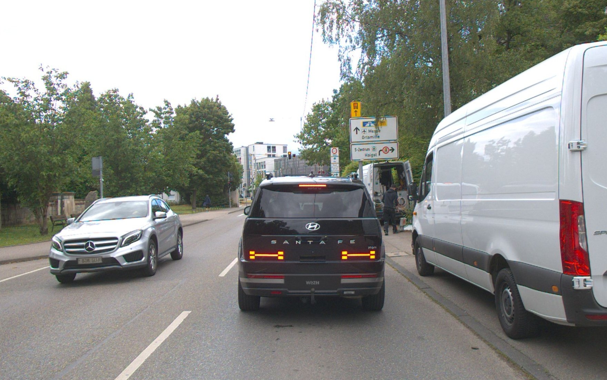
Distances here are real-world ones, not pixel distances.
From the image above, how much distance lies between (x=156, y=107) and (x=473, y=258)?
102 ft

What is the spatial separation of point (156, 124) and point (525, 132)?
29.7 meters

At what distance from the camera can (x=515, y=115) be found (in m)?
5.57

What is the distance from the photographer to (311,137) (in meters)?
66.0

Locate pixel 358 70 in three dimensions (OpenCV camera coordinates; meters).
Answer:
(2.55, -5.25, 25.65)

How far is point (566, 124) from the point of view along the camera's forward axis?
4494mm

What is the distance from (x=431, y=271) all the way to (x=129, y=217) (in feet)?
20.5

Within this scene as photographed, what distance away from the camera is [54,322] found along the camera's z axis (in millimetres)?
7009

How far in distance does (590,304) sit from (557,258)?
51 cm

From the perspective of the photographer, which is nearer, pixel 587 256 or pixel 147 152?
pixel 587 256

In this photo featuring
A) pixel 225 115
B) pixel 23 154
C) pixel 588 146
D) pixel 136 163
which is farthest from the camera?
pixel 225 115

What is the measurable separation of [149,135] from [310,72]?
13749mm

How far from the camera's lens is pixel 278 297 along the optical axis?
7183 mm

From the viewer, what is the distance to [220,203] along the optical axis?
72.6 meters

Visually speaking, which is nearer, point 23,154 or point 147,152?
point 23,154

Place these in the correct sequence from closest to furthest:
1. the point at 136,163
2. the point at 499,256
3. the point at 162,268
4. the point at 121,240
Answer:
the point at 499,256, the point at 121,240, the point at 162,268, the point at 136,163

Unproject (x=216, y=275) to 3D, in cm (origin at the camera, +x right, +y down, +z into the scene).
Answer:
(-160, 151, 1032)

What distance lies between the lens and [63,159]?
877 inches

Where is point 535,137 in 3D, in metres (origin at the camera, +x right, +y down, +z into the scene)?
(2.13, -0.46, 5.07)

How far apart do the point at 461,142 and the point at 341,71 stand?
1711 cm

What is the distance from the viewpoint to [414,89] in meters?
20.1

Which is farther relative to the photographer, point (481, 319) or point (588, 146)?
point (481, 319)

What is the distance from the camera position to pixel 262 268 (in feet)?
21.3
